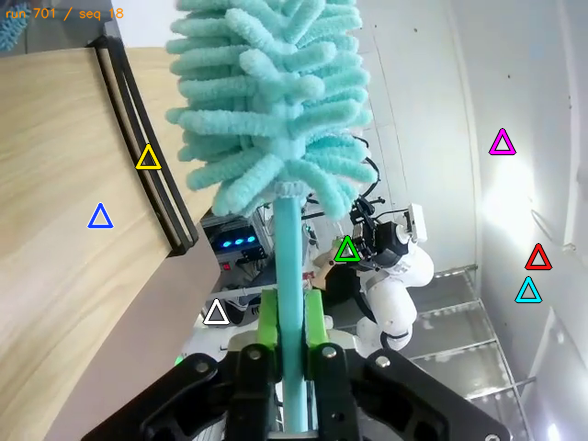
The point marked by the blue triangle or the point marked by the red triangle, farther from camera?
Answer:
the point marked by the red triangle
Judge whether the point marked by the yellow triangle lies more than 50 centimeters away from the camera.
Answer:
nope
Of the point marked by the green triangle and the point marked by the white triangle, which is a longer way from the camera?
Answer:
the point marked by the white triangle
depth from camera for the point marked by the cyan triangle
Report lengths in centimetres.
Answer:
about 237 centimeters
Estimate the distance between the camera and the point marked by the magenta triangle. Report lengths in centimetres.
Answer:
about 252 centimeters
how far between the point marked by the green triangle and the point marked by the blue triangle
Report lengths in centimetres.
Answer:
about 45 centimeters
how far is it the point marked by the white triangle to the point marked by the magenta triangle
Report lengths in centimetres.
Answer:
about 292 centimeters
